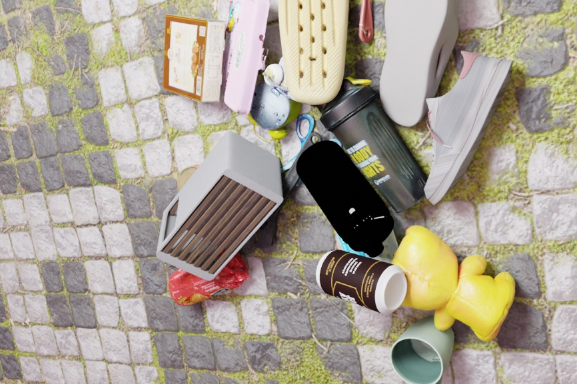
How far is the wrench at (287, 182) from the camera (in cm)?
109.6
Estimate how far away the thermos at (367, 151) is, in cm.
95.6
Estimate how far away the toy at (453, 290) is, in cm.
92.1
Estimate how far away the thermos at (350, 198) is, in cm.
95.6
